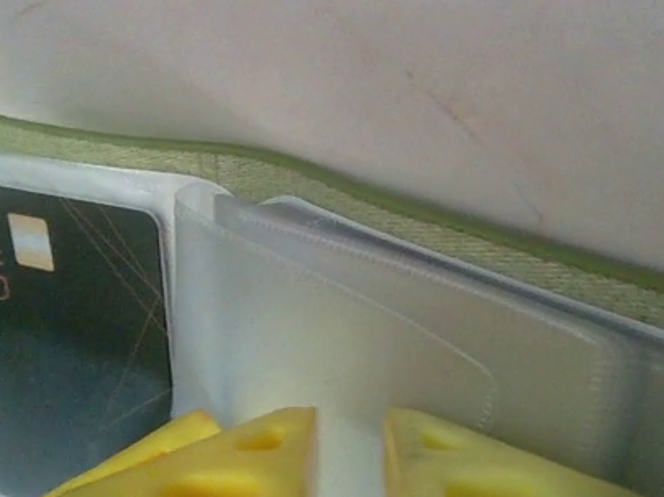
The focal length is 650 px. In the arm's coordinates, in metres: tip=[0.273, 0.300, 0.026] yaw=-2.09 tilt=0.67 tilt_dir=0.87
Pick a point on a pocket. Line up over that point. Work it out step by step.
Pocket: pixel (446, 355)
Where the gripper would land: (383, 411)
Offset right in the picture ≈ 0.010 m
Offset up in the picture ≈ 0.014 m
Picture right, in the arm's axes = (cos(yaw), sin(yaw)) = (cos(-2.09), sin(-2.09)) = (-0.496, -0.868)
Picture up, in the arm's axes = (-sin(yaw), cos(yaw)) = (0.868, -0.496)
Move = offset right × picture right + offset up × picture up = 0.010 × (-0.496, -0.868) + 0.014 × (0.868, -0.496) = (0.007, -0.016) m
Goal = tip + move = (0.273, 0.300) + (0.007, -0.016) = (0.280, 0.284) m
Length of the move = √(0.007² + (-0.016)²) = 0.017 m
Lined up before the move (within 0.02 m)? 0.017 < 0.02, so yes
